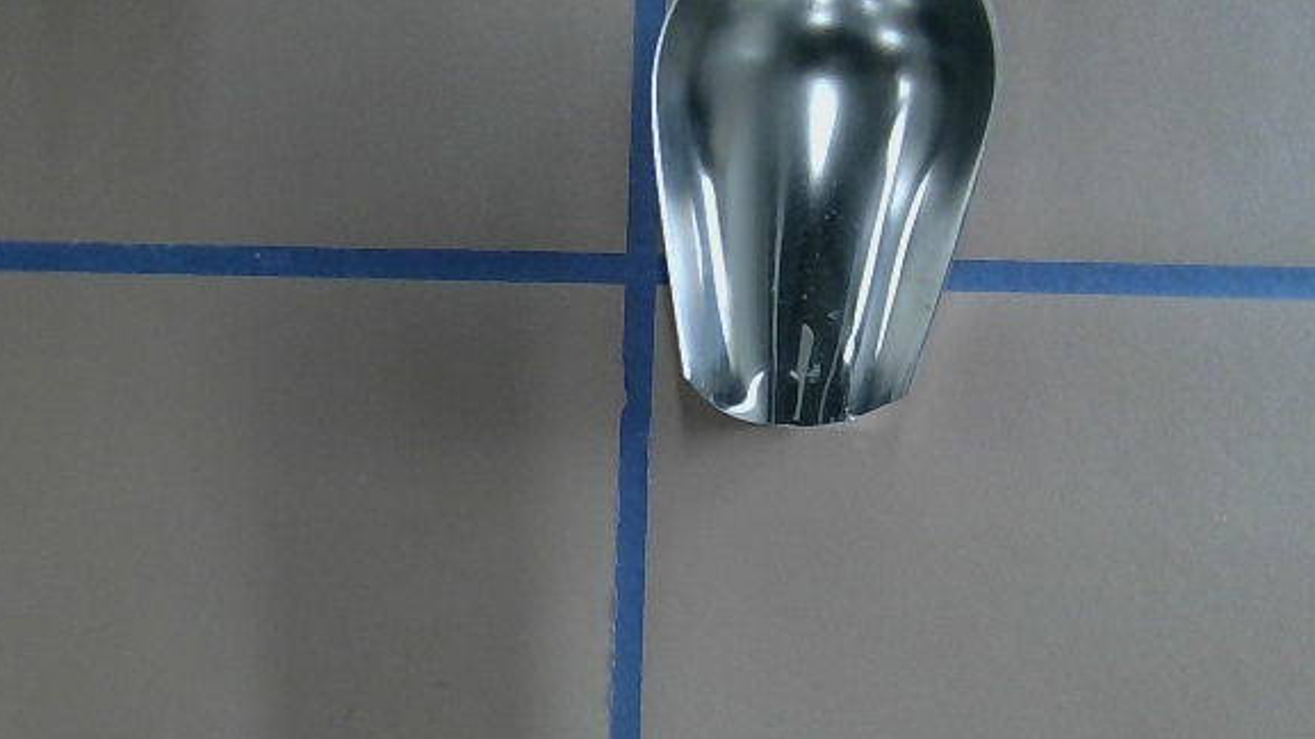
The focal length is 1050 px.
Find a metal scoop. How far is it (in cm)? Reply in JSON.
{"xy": [823, 62], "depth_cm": 30.2}
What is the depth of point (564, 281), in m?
0.345
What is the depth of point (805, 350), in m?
0.321
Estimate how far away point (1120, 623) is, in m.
0.340
